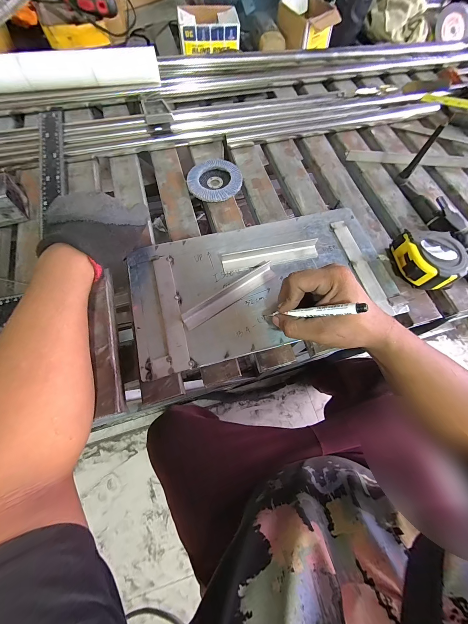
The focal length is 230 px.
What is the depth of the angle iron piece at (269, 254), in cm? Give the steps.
Edges: (221, 264), (316, 248)
True size across the view ~ 14.7 cm
Apparent size = sqrt((316 - 221)**2 + (264 - 248)**2) = 96 px
Distance from the camera = focal length * true size / apparent size = 230 * 14.7 / 96 = 35.2 cm
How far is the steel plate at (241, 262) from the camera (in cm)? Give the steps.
Edges: (132, 321), (379, 255)
True size across the view ~ 37.7 cm
Apparent size = sqrt((379 - 132)**2 + (321 - 255)**2) = 256 px
Distance from the camera = focal length * true size / apparent size = 230 * 37.7 / 256 = 33.9 cm
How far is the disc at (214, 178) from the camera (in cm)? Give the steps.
Edges: (186, 181), (242, 181)
True size across the view ~ 10.2 cm
Apparent size = 242 - 186 = 56 px
Distance from the camera = focal length * true size / apparent size = 230 * 10.2 / 56 = 41.9 cm
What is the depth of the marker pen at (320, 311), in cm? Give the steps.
Edges: (283, 313), (368, 306)
True size across the view ~ 10.0 cm
Apparent size = sqrt((368 - 283)**2 + (313 - 306)**2) = 85 px
Distance from the camera = focal length * true size / apparent size = 230 * 10.0 / 85 = 27.1 cm
